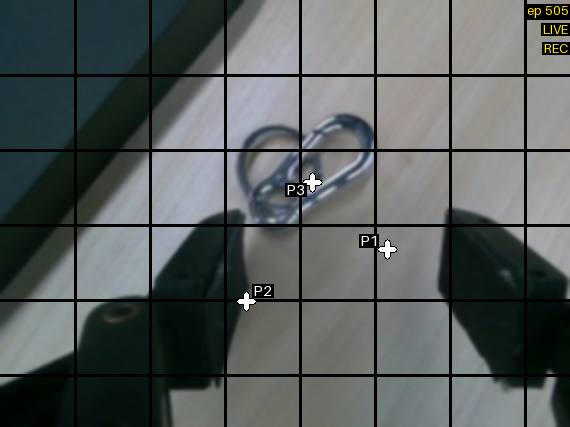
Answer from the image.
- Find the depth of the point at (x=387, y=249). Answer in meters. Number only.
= 0.137
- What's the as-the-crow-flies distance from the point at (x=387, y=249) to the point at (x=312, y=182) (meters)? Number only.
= 0.036
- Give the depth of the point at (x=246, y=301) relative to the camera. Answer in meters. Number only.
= 0.132
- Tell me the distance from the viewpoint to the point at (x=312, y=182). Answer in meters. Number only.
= 0.134
